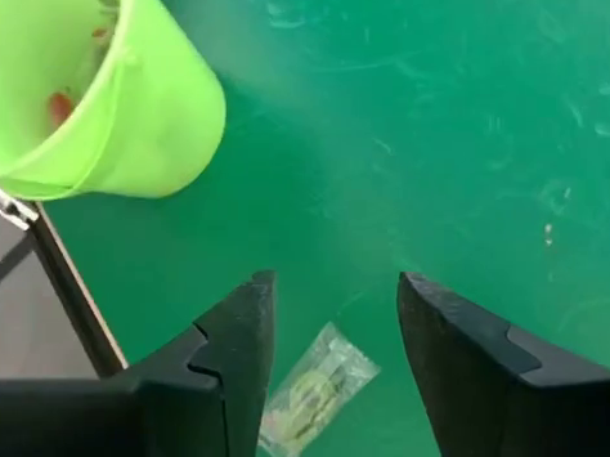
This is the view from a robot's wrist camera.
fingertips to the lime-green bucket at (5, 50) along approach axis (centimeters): 18
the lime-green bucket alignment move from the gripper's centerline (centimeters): left: 20, up: 7
